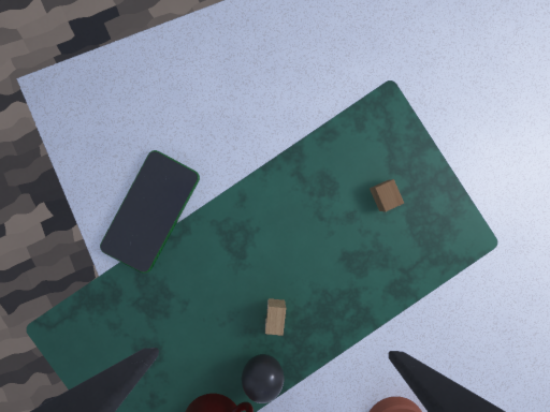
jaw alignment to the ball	0.02 meters left, then 0.16 meters down
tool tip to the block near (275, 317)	0.30 meters
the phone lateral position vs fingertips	0.17 meters left
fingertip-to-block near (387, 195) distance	0.34 meters
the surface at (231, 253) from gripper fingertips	0.32 meters
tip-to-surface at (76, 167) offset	0.27 meters left, then 0.11 meters up, then 0.30 meters forward
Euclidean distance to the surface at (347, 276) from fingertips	0.34 meters
